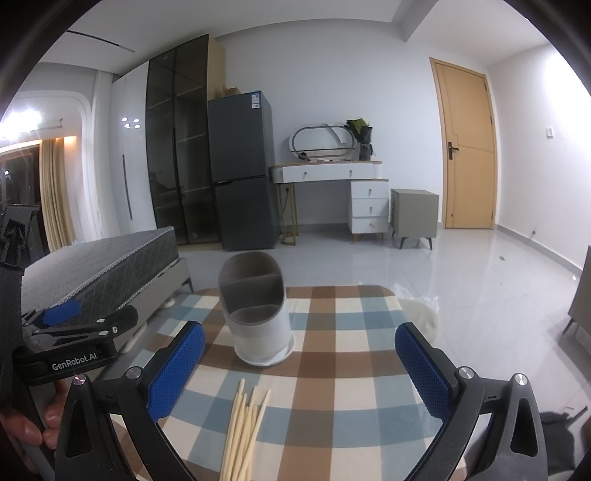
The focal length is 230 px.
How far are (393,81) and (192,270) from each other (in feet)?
9.007

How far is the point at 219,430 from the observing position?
0.795ft

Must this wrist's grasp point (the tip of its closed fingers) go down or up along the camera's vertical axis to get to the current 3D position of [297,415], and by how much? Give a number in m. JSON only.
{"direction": "down", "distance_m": 0.192}

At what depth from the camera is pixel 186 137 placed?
1.752 metres

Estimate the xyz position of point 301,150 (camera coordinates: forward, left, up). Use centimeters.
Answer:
(212.3, -0.6, 107.5)

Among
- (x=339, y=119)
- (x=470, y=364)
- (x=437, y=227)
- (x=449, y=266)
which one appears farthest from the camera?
(x=437, y=227)

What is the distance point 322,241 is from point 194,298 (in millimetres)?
1633

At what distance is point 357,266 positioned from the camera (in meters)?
1.563

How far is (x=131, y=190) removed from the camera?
1.964 meters

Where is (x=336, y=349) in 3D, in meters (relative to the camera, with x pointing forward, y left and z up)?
(0.399, -0.065, -0.173)

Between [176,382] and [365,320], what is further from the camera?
[365,320]

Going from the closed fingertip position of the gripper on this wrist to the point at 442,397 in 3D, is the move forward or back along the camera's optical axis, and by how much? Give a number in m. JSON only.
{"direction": "back", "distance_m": 0.069}

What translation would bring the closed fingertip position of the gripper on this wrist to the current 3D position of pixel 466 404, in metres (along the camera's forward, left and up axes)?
(-0.081, -0.053, -0.012)

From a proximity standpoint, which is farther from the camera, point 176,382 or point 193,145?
point 193,145

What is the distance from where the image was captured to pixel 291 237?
2.258m

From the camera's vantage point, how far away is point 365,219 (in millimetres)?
1935

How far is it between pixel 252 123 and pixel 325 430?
1953 millimetres

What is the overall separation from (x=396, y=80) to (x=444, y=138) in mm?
838

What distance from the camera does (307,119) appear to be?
6.656 feet

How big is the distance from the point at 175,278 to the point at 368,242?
161.6 centimetres

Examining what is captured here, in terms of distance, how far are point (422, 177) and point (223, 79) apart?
246.1cm

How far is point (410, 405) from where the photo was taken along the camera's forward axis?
0.848 ft

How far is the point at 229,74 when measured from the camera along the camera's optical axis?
1.850 meters

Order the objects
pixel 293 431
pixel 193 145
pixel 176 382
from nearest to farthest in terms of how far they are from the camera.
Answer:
pixel 176 382
pixel 293 431
pixel 193 145

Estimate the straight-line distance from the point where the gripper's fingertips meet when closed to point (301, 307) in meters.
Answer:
0.422

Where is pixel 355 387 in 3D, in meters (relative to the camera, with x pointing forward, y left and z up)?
(0.311, -0.086, -0.205)

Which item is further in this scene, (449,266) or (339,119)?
(339,119)
